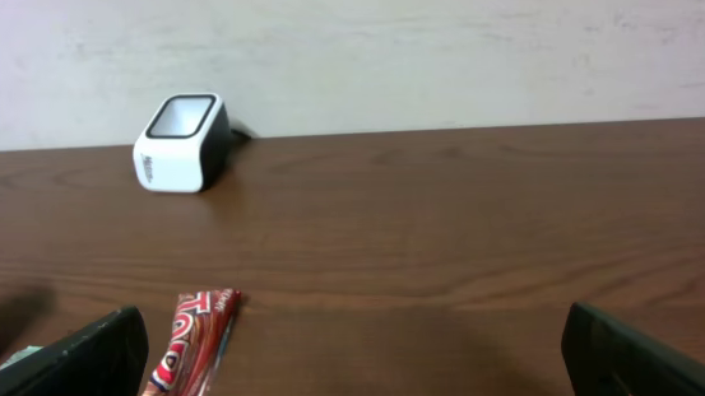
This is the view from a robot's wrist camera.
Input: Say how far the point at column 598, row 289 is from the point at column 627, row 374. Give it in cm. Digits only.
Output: 28.1
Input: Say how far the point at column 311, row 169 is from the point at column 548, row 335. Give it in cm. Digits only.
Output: 32.2
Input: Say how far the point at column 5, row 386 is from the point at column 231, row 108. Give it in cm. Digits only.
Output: 57.5
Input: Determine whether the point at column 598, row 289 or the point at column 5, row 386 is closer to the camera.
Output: point at column 5, row 386
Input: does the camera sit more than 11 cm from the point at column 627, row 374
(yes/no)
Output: No
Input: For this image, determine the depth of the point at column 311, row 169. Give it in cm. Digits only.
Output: 51.4
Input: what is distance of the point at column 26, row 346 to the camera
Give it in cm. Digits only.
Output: 31.0
